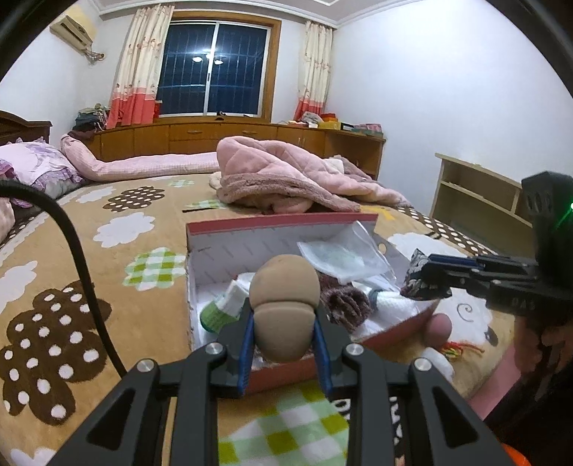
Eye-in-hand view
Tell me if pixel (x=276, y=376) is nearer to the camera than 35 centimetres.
Yes.

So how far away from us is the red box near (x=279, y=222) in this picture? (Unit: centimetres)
The camera is 28.2 centimetres from the red box near (x=279, y=222).

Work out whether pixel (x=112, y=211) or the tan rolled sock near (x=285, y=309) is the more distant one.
That's pixel (x=112, y=211).

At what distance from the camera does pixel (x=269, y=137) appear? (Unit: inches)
Depth: 90.6 inches.

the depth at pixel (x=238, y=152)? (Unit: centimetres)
Roughly 55.7 centimetres from the viewpoint.

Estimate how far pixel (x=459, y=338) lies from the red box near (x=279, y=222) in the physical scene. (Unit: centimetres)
29.1 centimetres or so.

